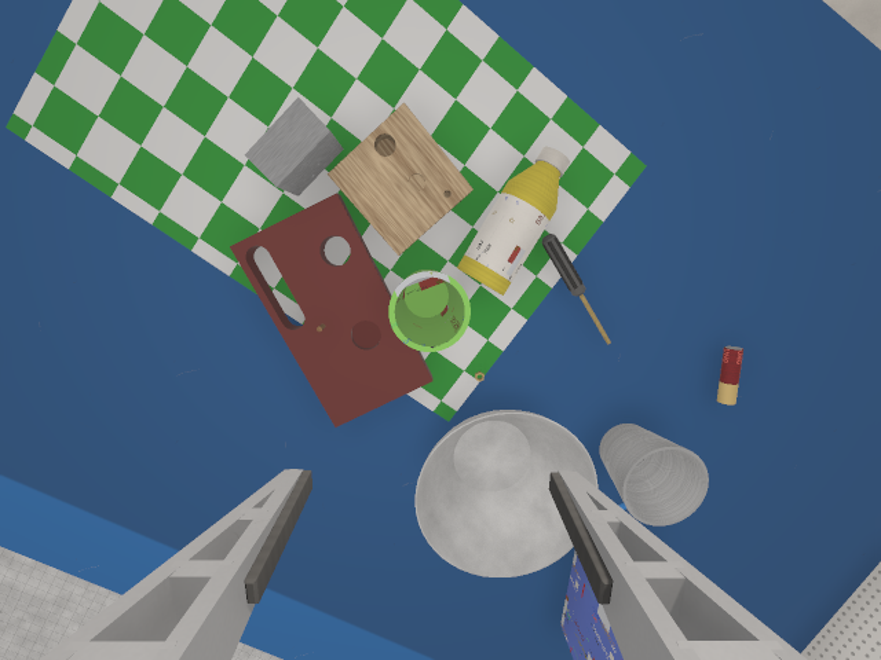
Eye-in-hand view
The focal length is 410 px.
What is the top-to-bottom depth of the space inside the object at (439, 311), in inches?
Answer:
4 inches.
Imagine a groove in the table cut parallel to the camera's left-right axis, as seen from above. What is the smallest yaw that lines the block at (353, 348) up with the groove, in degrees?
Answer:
64 deg.
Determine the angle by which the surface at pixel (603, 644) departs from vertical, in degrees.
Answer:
0 deg.
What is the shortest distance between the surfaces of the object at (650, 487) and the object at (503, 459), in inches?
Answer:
1 inch.
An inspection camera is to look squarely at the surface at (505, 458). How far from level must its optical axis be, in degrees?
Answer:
90 deg.
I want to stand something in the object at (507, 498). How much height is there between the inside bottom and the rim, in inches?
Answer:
3 inches.
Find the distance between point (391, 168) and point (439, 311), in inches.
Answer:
6 inches.
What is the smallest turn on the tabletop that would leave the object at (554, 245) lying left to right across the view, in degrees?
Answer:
57 deg.
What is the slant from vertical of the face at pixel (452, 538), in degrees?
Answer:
24 deg.
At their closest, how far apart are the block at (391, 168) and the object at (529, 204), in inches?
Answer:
1 inch.
